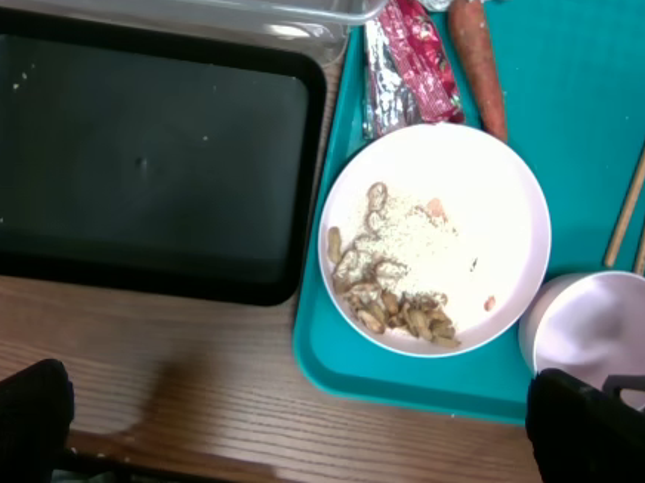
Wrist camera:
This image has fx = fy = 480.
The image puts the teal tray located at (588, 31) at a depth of 389 millimetres.
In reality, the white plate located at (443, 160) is 185 millimetres wide.
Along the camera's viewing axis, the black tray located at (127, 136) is 375 millimetres out.
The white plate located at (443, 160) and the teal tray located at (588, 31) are 162 millimetres apart.
